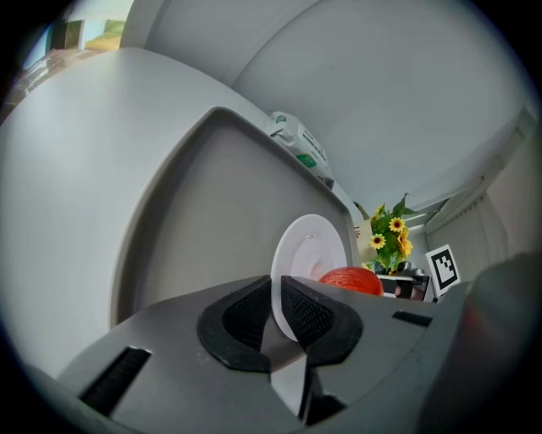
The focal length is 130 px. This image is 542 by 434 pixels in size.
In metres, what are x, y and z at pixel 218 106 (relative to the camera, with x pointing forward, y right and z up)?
(0.116, -0.066, 0.131)

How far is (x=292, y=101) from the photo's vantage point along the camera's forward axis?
0.30m

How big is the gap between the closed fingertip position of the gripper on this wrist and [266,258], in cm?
2.4

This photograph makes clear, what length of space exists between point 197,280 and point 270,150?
0.603 feet

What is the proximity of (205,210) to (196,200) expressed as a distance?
0.037 feet

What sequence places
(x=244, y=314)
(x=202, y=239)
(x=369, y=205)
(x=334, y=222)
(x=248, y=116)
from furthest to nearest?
(x=369, y=205) → (x=334, y=222) → (x=248, y=116) → (x=202, y=239) → (x=244, y=314)

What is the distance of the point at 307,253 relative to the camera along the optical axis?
14.1 centimetres

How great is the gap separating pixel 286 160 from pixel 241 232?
0.14m

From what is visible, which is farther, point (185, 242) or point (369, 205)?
point (369, 205)

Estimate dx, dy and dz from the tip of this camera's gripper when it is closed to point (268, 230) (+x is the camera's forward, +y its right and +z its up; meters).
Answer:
(0.027, -0.014, 0.039)

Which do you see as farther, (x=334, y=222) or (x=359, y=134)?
(x=359, y=134)

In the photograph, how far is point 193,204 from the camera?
9.1 centimetres

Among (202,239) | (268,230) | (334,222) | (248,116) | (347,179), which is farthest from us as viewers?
(347,179)

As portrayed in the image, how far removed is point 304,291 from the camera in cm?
7.8

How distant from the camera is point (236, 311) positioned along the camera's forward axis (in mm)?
61

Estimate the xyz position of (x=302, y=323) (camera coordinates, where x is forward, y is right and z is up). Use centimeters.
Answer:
(7.3, 2.0, -7.5)

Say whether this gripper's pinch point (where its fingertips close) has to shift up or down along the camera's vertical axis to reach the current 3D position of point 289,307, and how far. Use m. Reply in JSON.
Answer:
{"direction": "down", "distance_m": 0.020}

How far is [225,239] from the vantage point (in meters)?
0.10

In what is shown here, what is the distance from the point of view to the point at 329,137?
415mm

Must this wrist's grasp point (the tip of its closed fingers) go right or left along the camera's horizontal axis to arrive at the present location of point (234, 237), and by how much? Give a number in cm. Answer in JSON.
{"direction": "left", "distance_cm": 4.2}

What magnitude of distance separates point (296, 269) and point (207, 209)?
0.11 meters

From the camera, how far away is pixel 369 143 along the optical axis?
42.0 centimetres

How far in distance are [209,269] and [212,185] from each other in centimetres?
7.2

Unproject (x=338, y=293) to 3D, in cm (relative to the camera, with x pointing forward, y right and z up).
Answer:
(6.7, 4.0, -4.8)

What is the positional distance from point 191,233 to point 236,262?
43 mm

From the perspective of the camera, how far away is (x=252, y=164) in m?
0.15

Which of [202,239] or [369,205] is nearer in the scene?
[202,239]
